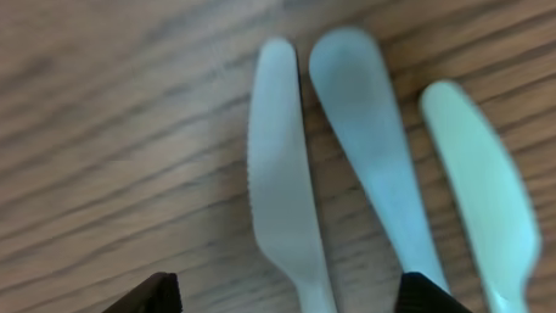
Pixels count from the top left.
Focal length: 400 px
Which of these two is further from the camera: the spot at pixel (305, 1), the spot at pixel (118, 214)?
The spot at pixel (118, 214).

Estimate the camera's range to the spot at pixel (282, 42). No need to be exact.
Roughly 12cm.

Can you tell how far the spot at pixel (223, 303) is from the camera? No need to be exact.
Roughly 15cm.

